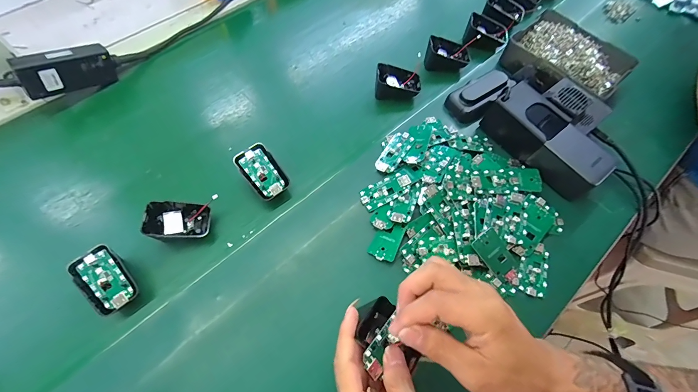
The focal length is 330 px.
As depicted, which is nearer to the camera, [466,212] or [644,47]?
[466,212]

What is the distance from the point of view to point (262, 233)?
1.268 feet

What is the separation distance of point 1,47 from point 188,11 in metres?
0.274

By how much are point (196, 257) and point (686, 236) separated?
799mm

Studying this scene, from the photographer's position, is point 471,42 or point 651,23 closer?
point 471,42

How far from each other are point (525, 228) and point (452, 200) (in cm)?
9.3

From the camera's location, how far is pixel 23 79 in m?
0.441

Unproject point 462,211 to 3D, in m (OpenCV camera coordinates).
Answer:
(0.133, 0.018, 0.382)

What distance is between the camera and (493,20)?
0.558 m

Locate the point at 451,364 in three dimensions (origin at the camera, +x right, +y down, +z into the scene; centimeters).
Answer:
(7.4, 12.2, 23.6)

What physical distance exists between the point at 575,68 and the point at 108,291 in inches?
26.02

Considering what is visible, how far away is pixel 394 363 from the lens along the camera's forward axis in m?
0.262

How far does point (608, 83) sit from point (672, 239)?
34.0 cm

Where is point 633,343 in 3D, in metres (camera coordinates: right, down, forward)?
(0.822, 0.426, 0.942)

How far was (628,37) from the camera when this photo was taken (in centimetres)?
57.7

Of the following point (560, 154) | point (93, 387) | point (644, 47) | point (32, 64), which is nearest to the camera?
point (93, 387)

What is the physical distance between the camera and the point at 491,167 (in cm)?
41.3

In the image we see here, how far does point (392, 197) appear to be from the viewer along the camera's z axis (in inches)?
15.94

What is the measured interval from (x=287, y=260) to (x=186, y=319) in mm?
121

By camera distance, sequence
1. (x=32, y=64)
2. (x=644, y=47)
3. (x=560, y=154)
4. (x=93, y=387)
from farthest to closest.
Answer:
1. (x=644, y=47)
2. (x=32, y=64)
3. (x=560, y=154)
4. (x=93, y=387)

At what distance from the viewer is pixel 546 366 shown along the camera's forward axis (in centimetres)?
24.4

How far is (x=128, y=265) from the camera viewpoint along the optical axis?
392 mm
